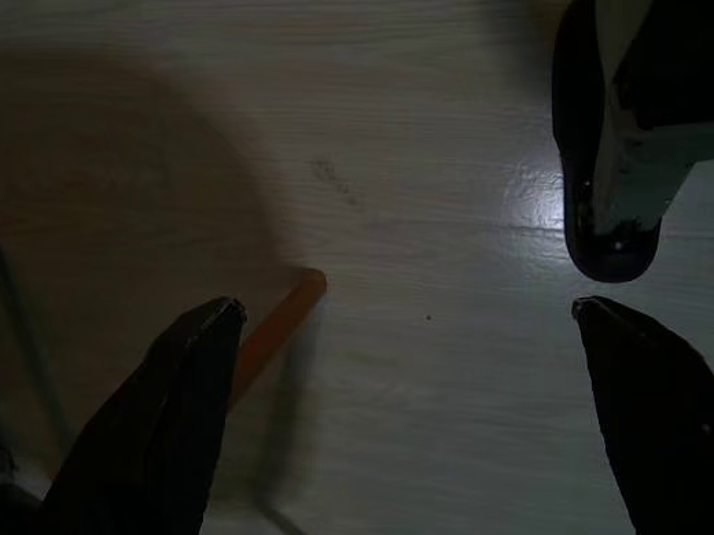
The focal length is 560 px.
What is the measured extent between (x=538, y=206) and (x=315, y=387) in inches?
11.50

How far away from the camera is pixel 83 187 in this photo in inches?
22.83

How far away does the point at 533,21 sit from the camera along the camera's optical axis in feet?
1.319

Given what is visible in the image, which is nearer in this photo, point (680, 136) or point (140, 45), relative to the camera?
point (680, 136)

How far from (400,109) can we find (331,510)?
45.7 cm

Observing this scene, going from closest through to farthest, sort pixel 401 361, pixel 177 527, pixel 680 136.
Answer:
pixel 177 527, pixel 680 136, pixel 401 361

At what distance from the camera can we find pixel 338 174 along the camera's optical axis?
0.494 meters

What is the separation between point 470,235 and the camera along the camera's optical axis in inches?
19.10

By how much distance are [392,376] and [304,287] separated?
129 millimetres

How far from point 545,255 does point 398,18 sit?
22.8cm

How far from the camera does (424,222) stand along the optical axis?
0.491m

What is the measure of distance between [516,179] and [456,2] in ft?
0.475

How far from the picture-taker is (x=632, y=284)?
46.3cm

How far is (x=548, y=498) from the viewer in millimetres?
551

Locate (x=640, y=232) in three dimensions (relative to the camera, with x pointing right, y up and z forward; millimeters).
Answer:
(205, 25, 398)

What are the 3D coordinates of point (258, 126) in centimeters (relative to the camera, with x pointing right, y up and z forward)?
(-8.6, 12.4, 49.5)

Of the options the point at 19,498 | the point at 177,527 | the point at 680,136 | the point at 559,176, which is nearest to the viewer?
the point at 177,527

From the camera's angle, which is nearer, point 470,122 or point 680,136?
point 680,136

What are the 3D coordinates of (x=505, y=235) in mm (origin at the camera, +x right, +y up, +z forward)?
(128, 28, 476)

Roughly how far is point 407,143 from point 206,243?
0.744ft

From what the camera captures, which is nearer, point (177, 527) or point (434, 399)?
point (177, 527)

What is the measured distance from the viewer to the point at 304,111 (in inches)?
18.85

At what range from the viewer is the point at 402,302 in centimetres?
52.4
